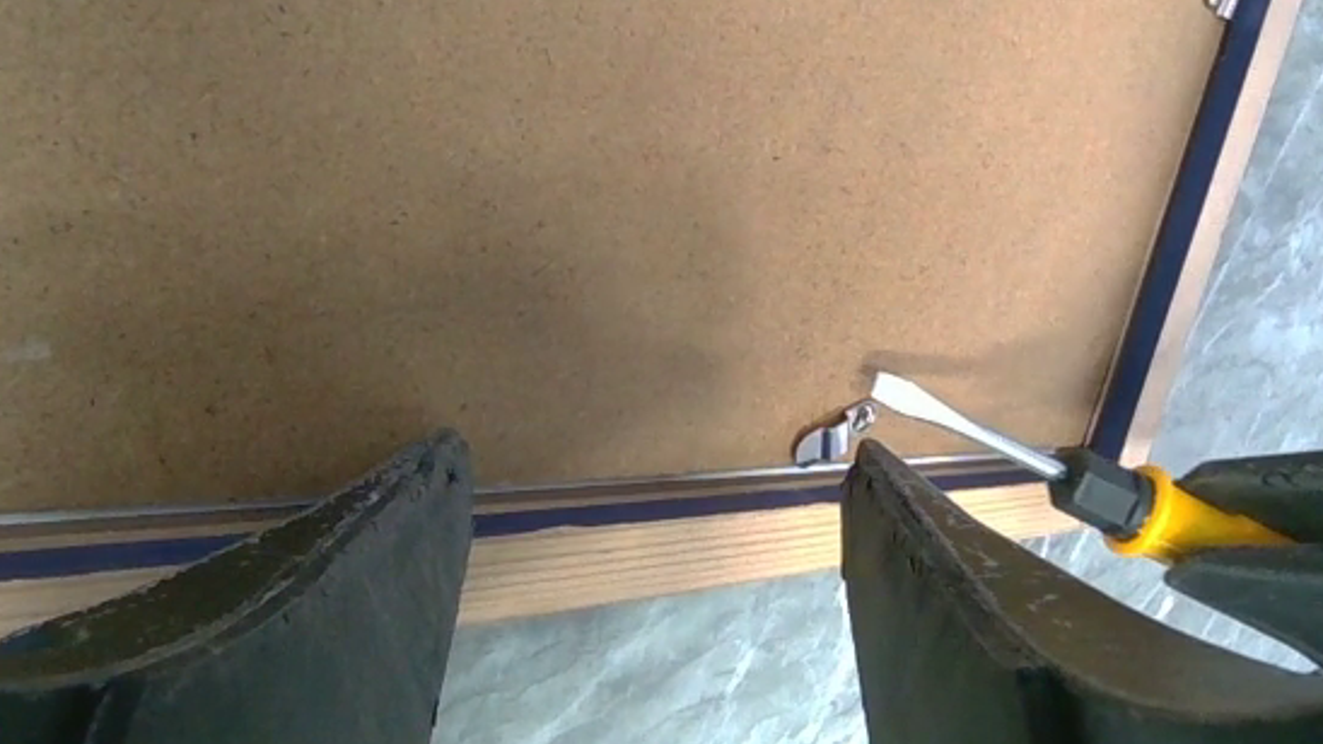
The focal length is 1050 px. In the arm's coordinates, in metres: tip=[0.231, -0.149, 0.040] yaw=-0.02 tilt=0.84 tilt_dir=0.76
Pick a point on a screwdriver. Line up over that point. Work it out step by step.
Screwdriver: pixel (1155, 525)
Spot straight below the gripper: (552, 394)
Gap right in the picture ≈ 0.106 m
Gap up in the picture ≈ -0.037 m
Picture right, in the arm's axes = (cos(yaw), sin(yaw)) = (cos(-0.02), sin(-0.02)) = (1.000, -0.020)
Picture up, in the arm's axes = (-sin(yaw), cos(yaw)) = (0.020, 1.000)
Move = gap right × picture right + gap up × picture up = 0.106 × (1.000, -0.020) + (-0.037) × (0.020, 1.000) = (0.105, -0.039) m
New position = tip + move = (0.231, -0.149) + (0.105, -0.039) = (0.336, -0.188) m
Length of the move = √(0.105² + (-0.039)²) = 0.112 m
Lined up already (within 0.02 m)? 0.112 ≥ 0.02, so no
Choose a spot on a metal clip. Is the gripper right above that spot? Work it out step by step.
Metal clip: pixel (829, 436)
Spot straight below the gripper: (552, 394)
Gap right in the picture ≈ 0.062 m
Gap up in the picture ≈ -0.024 m
Picture right, in the arm's axes = (cos(yaw), sin(yaw)) = (cos(-0.02), sin(-0.02)) = (1.000, -0.020)
Picture up, in the arm's axes = (-sin(yaw), cos(yaw)) = (0.020, 1.000)
Move = gap right × picture right + gap up × picture up = 0.062 × (1.000, -0.020) + (-0.024) × (0.020, 1.000) = (0.062, -0.025) m
New position = tip + move = (0.231, -0.149) + (0.062, -0.025) = (0.293, -0.174) m
Length of the move = √(0.062² + (-0.025)²) = 0.067 m
Lined up (within 0.02 m)? 0.067 ≥ 0.02, so no
